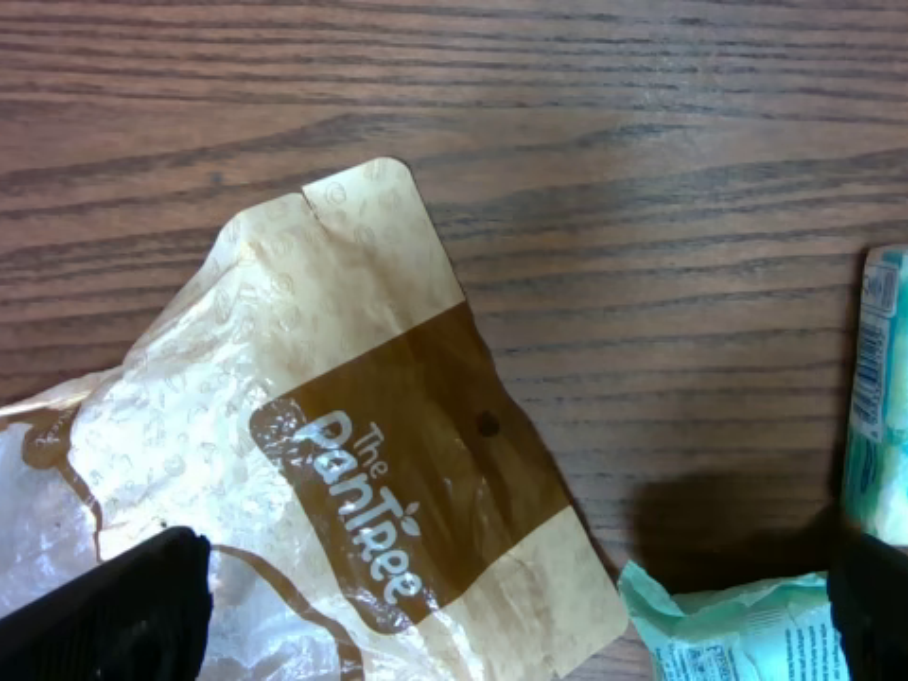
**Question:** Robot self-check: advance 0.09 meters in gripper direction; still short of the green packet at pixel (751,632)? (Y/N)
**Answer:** N.

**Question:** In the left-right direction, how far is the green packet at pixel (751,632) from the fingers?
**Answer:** Around 5.5 centimeters right.

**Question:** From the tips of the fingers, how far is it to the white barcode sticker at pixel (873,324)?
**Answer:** Approximately 11.3 centimeters.

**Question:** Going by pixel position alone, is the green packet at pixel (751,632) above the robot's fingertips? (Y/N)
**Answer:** N.

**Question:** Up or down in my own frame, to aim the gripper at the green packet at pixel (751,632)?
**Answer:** Shift down.

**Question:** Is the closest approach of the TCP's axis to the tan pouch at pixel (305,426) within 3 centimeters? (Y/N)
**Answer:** N.

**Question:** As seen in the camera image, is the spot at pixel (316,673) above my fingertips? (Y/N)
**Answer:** N.

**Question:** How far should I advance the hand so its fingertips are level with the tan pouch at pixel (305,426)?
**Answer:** Approximately 5.3 centimeters.

